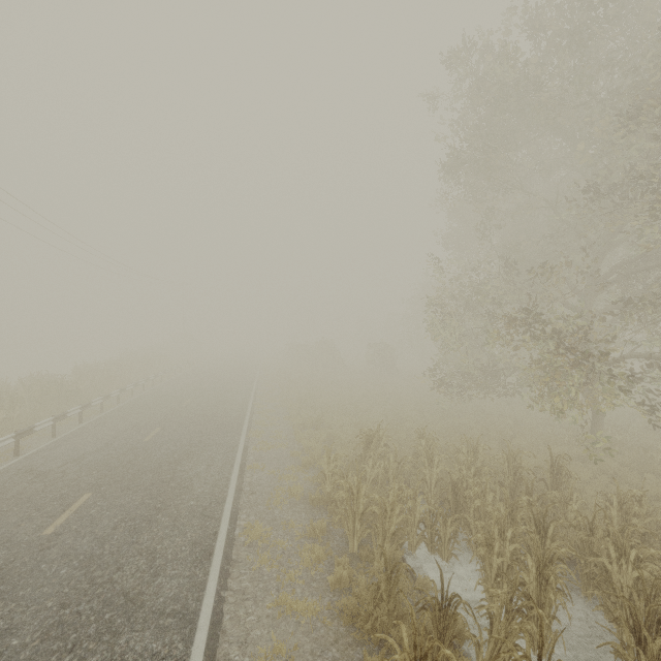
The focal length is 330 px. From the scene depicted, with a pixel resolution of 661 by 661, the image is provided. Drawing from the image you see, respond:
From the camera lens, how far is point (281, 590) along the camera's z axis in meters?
5.99

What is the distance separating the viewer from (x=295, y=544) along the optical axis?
7.26m

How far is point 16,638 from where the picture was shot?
4.68 meters

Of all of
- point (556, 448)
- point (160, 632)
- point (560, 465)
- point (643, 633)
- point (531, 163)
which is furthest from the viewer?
point (531, 163)

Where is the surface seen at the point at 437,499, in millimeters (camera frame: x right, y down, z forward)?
(2855, 4511, 8828)

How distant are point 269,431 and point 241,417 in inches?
89.3

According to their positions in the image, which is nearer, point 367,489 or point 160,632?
point 160,632

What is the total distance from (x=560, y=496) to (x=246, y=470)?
347 inches

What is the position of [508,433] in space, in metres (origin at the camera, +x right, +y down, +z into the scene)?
(7.90, 4.55, 14.65)

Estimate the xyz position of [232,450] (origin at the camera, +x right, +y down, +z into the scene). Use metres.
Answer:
(-3.61, 4.45, 12.22)

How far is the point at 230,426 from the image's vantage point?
15.2 meters

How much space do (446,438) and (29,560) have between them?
1379 cm

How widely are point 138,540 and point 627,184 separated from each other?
15.8 m

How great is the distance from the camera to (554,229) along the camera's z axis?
1658 cm

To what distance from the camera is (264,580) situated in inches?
244

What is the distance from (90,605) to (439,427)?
13.4 meters

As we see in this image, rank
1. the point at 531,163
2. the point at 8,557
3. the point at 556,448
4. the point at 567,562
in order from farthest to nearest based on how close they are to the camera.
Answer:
the point at 531,163 → the point at 556,448 → the point at 567,562 → the point at 8,557

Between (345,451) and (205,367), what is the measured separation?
28618 millimetres

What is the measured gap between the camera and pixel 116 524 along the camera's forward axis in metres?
7.43

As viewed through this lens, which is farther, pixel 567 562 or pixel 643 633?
pixel 567 562

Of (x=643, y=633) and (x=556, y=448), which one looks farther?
(x=556, y=448)

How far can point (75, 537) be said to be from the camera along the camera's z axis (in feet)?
22.7
